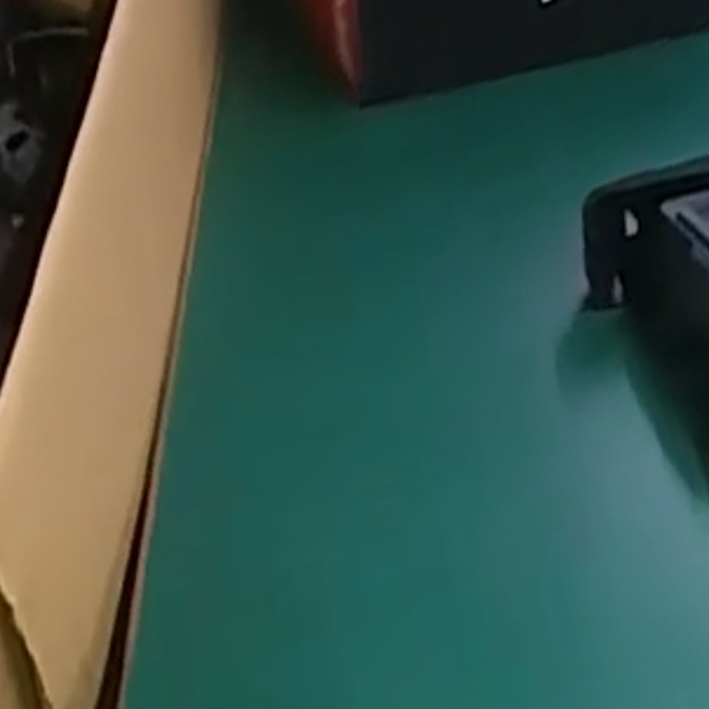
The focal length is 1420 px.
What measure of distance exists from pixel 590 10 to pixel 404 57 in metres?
0.083

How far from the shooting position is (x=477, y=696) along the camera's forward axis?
20.43 inches

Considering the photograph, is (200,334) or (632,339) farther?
(200,334)

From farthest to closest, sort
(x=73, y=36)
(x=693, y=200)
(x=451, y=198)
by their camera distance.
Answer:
(x=73, y=36) → (x=451, y=198) → (x=693, y=200)

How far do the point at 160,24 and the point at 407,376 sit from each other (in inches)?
7.43

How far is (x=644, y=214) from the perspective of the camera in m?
0.495

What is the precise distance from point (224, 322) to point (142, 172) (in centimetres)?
16.8

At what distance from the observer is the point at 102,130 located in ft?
1.487

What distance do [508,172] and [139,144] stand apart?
179 millimetres

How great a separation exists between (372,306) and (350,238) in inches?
1.26

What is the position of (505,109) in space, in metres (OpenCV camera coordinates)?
(0.065, -0.105, 0.602)

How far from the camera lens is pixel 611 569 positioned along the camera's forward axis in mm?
506

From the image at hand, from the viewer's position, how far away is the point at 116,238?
0.469 metres

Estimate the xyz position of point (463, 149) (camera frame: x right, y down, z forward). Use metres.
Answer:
(0.047, -0.088, 0.603)

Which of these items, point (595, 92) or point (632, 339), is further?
point (595, 92)

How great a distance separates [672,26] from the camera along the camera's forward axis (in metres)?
0.627

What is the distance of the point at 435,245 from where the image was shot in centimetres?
60.6

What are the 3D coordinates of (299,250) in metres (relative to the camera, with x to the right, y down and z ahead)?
(-0.024, -0.047, 0.634)

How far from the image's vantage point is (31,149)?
2.312 ft

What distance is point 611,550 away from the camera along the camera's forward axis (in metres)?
0.514

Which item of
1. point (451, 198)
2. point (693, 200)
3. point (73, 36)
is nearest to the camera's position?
point (693, 200)

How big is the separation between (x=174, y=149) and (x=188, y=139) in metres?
0.012

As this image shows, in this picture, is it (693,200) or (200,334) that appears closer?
(693,200)
